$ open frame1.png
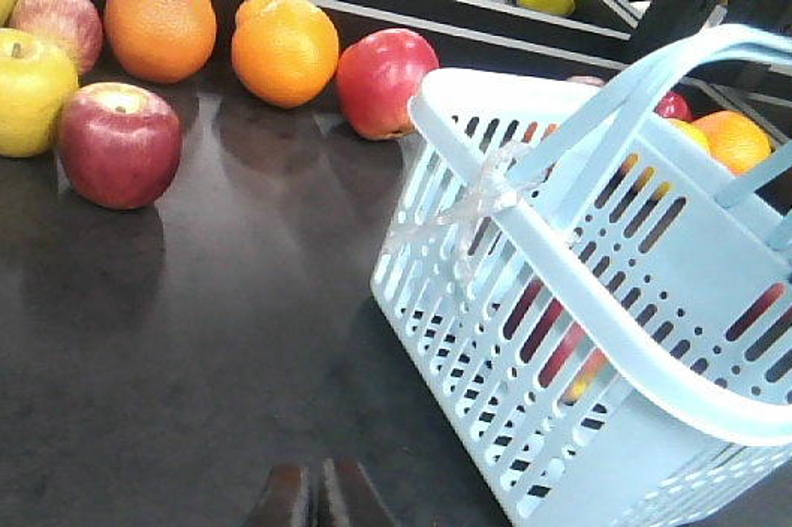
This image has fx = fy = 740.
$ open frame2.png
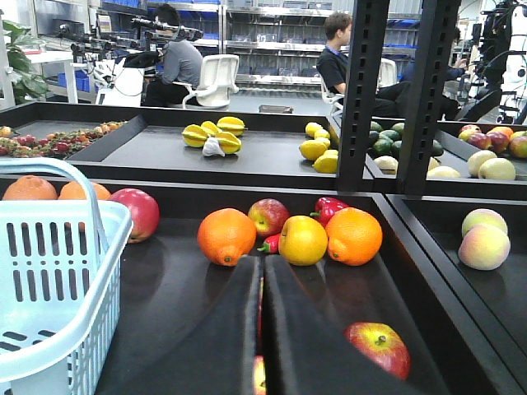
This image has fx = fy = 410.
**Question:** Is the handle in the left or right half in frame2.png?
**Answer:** Left.

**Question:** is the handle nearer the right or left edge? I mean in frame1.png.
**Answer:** Right.

